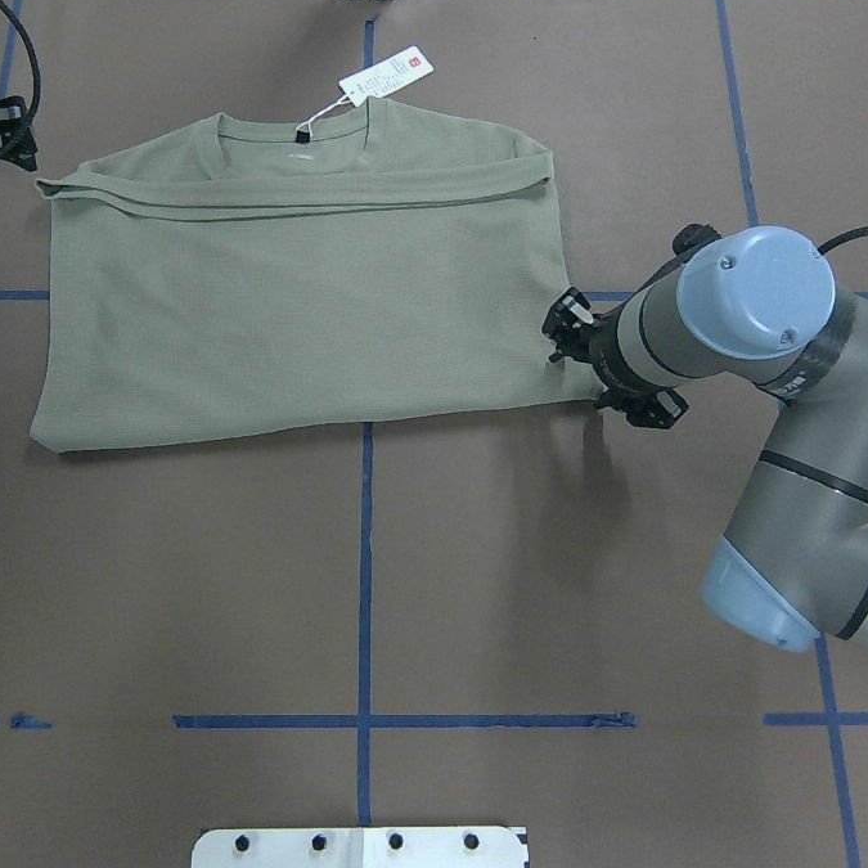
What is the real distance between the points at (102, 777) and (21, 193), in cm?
58.0
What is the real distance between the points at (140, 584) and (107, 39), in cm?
62.1
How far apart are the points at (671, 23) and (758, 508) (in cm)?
68.3
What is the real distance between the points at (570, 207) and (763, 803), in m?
0.58
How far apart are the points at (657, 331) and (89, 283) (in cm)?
56.1
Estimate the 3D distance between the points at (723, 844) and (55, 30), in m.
1.05
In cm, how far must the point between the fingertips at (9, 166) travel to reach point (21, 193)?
12.7
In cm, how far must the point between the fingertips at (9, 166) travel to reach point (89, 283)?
12.9
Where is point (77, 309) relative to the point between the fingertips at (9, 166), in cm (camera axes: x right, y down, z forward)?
4.0, 12.3, 6.2
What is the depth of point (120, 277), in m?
0.89
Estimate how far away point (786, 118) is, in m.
0.98
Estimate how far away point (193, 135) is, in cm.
95.4
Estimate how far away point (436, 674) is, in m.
0.77
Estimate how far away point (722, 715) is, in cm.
76.3
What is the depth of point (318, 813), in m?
0.73
